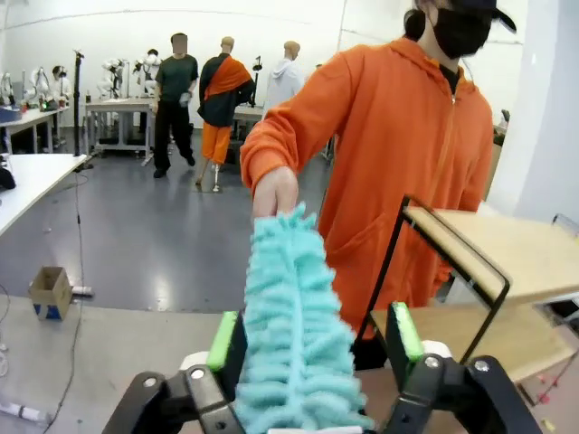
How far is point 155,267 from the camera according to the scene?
2306 mm

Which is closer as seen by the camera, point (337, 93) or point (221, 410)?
point (221, 410)

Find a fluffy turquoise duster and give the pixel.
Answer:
(294,316)

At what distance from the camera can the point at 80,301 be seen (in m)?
1.79

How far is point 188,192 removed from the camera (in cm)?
364.3

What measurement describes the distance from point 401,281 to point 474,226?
1.127 ft

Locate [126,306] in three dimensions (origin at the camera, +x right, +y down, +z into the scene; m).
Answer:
(-1.096, 0.468, 1.876)

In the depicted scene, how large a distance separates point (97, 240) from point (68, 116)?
14.943 feet

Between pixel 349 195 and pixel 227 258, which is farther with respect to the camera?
pixel 227 258

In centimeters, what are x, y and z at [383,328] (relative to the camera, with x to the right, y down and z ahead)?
(13.3, 14.6, 47.4)

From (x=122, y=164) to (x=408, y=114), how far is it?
4633mm

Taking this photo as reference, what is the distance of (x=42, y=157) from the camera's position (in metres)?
1.42

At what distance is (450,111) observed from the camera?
0.59m

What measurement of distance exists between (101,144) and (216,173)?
235.8cm

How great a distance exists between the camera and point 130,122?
4.69 m

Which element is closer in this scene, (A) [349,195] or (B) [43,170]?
(A) [349,195]

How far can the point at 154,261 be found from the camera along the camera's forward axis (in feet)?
7.75

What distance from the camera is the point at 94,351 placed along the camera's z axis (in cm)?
149.0
